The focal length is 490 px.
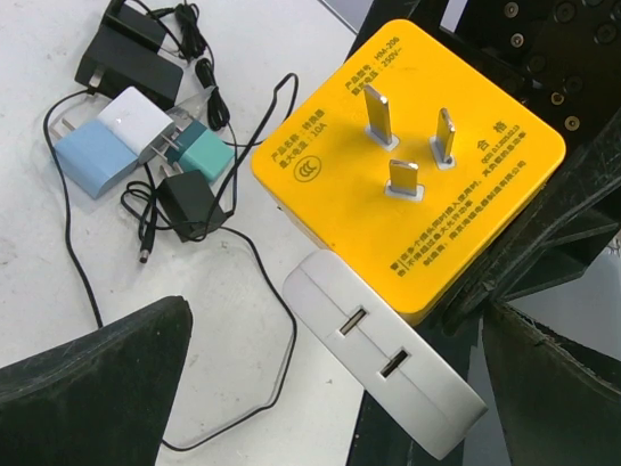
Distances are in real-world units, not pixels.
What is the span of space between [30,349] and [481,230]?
1.007 ft

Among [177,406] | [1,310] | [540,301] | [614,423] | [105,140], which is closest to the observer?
[614,423]

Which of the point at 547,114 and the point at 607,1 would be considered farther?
the point at 547,114

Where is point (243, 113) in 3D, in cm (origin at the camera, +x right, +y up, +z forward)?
(-6.6, 12.0, 50.8)

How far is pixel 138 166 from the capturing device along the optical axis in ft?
1.345

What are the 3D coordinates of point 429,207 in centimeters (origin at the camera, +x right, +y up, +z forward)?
(2.9, 0.6, 11.8)

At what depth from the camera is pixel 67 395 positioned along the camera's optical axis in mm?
90

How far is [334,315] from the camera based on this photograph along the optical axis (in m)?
0.113

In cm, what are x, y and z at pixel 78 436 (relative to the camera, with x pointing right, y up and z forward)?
(-4.3, -3.8, 9.3)

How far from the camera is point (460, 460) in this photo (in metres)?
0.476

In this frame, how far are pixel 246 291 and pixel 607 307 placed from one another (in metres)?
0.691

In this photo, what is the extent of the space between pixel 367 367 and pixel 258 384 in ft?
1.005

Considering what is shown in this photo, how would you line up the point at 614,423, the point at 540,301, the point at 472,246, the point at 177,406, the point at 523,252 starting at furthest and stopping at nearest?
the point at 540,301 > the point at 177,406 > the point at 523,252 > the point at 472,246 > the point at 614,423

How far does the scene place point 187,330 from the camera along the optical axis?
0.499ft

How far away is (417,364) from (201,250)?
33.2cm

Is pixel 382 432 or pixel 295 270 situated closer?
pixel 295 270

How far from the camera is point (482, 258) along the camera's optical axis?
5.38 inches

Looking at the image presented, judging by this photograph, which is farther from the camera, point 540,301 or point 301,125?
point 540,301

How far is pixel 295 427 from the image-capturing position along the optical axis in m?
0.397

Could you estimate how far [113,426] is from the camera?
106mm

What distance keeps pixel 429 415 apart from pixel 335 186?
5.9cm

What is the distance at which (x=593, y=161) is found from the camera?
0.134 m
